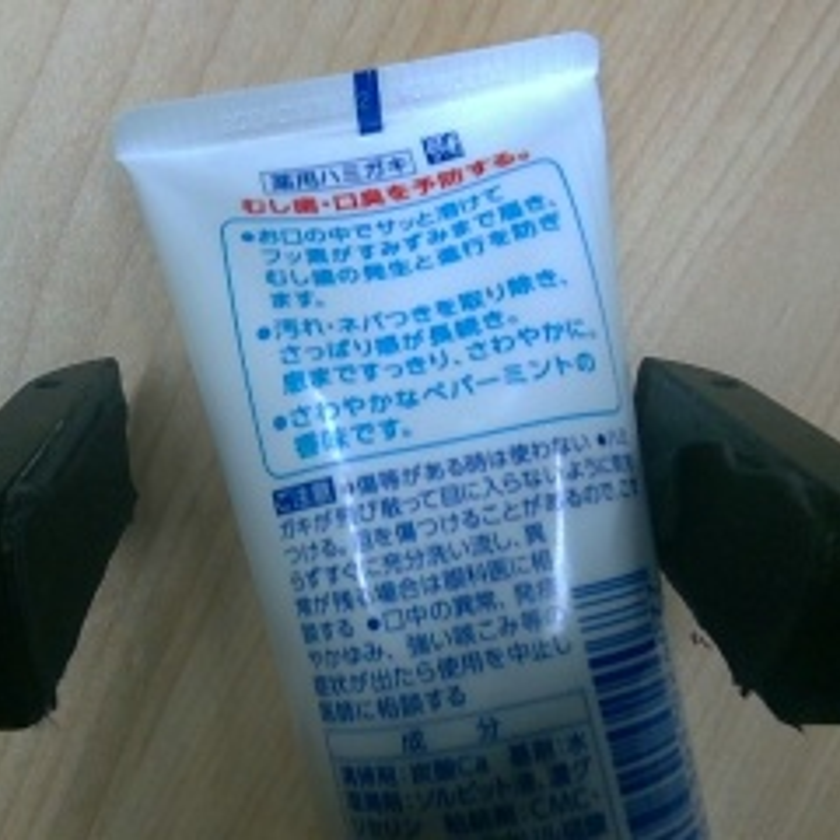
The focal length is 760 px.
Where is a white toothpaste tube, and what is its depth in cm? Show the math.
Pixel: (376, 201)
Endpoints: (233, 489), (635, 434)
Apparent size = √((635 - 233)² + (489 - 434)²) = 406 px
Real size ≈ 4.2 cm
Depth = focal length × real size / apparent size = 760 × 4.2 / 406 = 7.9 cm
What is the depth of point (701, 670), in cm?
10.4
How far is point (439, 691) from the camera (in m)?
0.075
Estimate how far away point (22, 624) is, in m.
0.066
